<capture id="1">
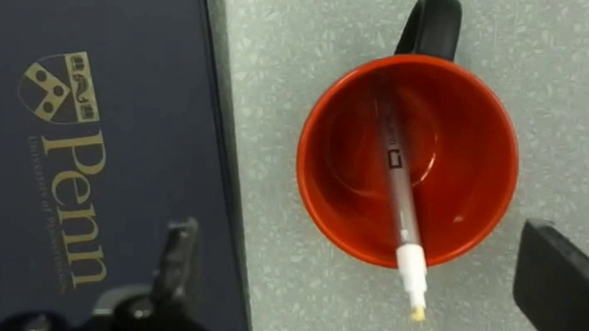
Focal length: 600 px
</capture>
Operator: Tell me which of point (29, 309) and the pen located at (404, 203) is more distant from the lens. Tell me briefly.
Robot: Farther: point (29, 309)
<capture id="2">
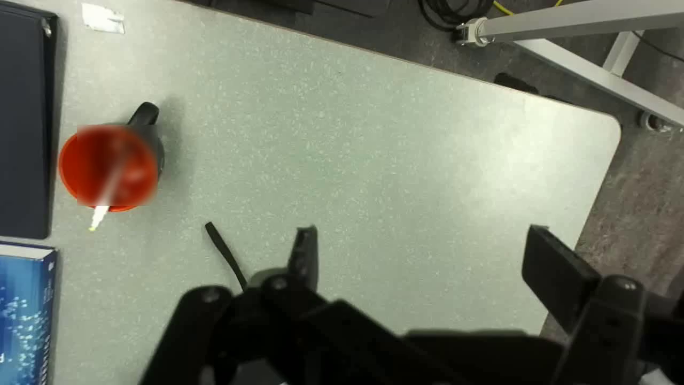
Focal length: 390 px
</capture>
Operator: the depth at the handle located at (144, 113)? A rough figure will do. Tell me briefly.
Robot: Maybe 40 centimeters.
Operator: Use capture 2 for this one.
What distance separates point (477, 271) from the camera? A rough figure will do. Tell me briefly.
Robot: Looks like 64 centimeters.
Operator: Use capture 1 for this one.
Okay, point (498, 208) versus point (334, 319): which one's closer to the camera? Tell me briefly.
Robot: Point (498, 208), it seems.
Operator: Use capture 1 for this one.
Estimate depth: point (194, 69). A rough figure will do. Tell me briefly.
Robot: 31 centimeters from the camera.
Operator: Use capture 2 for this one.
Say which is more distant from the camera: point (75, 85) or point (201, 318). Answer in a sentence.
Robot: That's point (75, 85).
